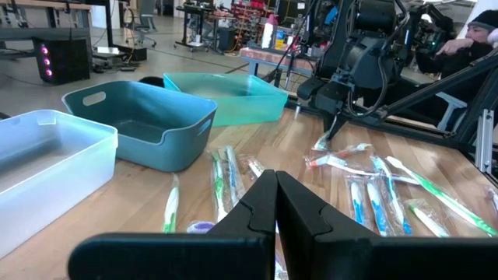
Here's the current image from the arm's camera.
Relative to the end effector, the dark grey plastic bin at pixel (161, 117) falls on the left.
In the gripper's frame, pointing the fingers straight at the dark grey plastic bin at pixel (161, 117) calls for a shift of 0.18 m left and 0.06 m down.
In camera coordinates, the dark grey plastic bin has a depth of 0.48 m.
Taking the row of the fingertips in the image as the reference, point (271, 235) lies below it.
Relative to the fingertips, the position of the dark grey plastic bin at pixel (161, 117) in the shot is higher.
